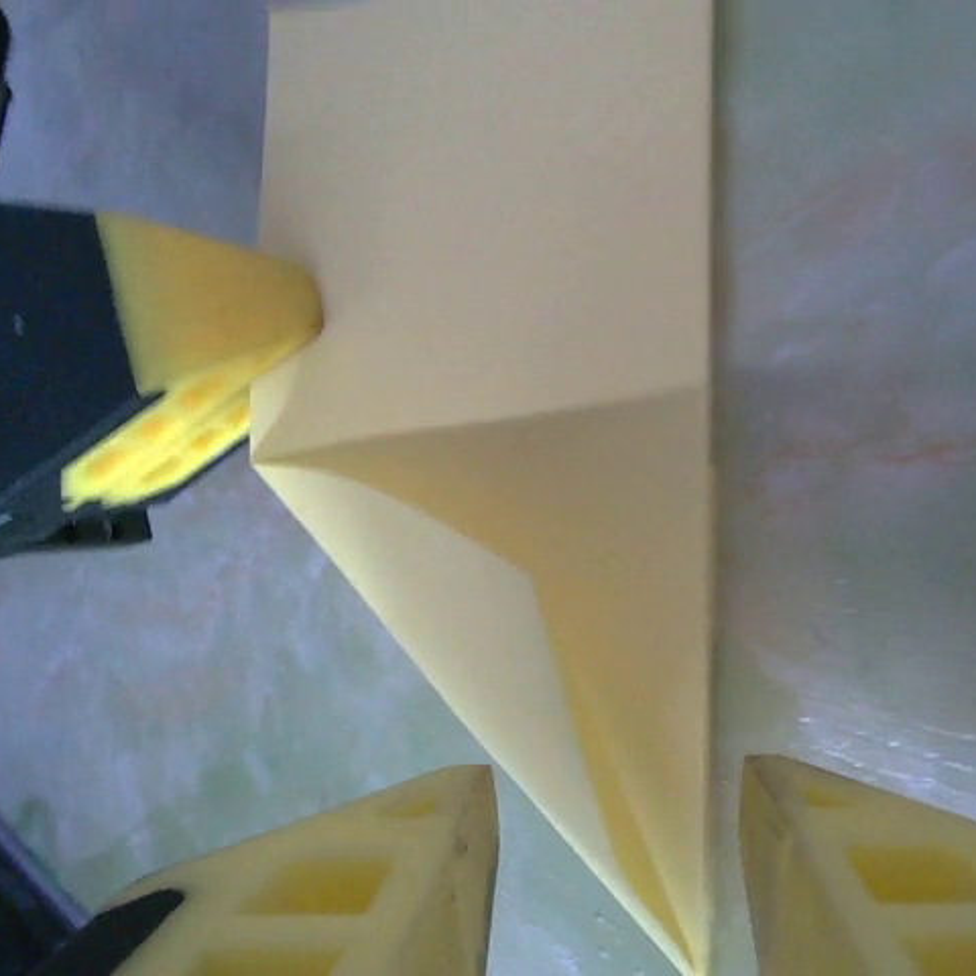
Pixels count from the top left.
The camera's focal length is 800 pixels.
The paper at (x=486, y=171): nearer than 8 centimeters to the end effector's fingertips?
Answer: No
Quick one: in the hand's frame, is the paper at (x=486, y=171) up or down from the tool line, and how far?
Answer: 6.3 centimeters up
